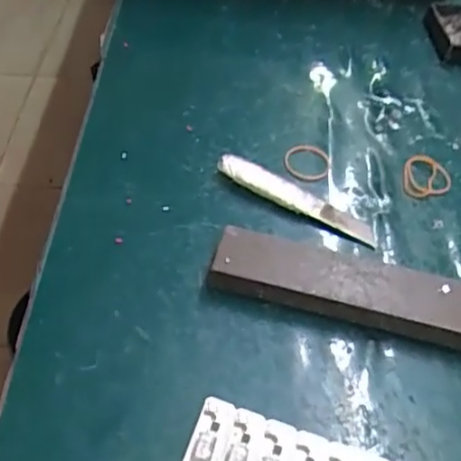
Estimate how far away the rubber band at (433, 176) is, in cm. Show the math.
Opposite edges: (402, 178), (451, 179)
Actual size: about 3.1 cm
Apparent size = sqrt((451 - 402)^2 + (179 - 178)^2) = 49 px
Focal length: about 630 px
Depth = focal length * actual size / apparent size = 630 * 3.1 / 49 = 39.9 cm
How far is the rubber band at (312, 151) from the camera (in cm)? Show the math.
Opposite edges: (283, 162), (330, 162)
Actual size: about 3.0 cm
Apparent size = 330 - 283 = 47 px
Depth = focal length * actual size / apparent size = 630 * 3.0 / 47 = 40.2 cm
